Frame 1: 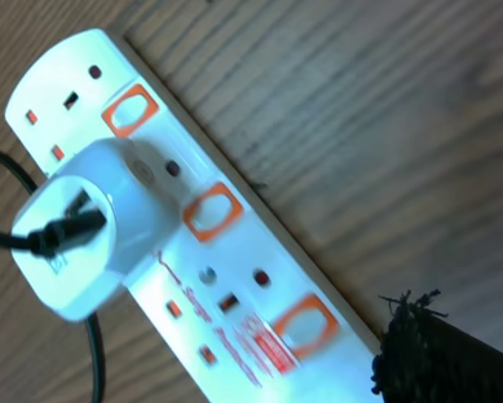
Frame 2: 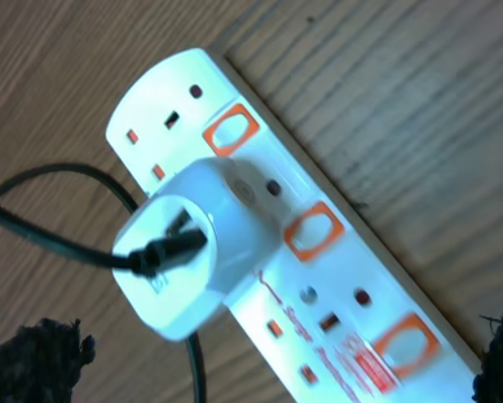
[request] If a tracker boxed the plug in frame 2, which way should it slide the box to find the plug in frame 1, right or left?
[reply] left
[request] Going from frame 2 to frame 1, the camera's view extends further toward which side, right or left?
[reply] right
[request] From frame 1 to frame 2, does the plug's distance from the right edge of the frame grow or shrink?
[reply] shrink
